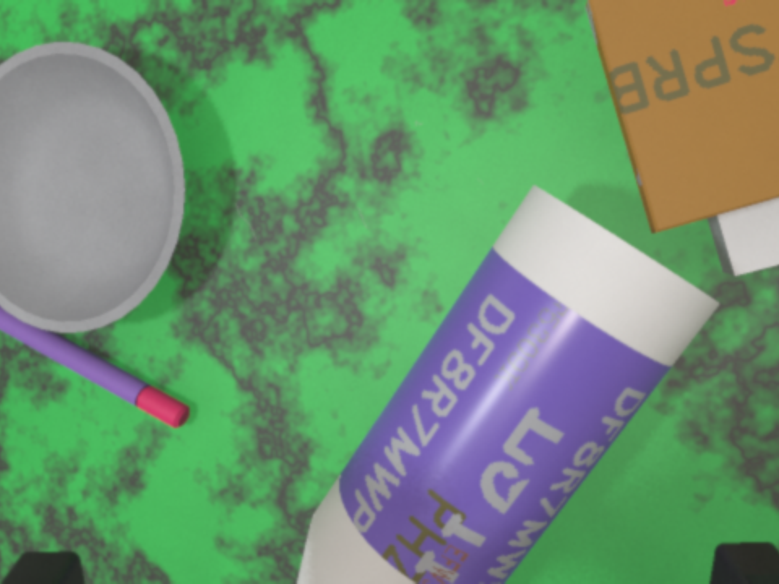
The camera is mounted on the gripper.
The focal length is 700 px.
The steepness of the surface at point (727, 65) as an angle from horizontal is 10 degrees.
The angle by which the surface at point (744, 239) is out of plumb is 90 degrees.
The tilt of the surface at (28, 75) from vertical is 34 degrees.
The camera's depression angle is 72 degrees.
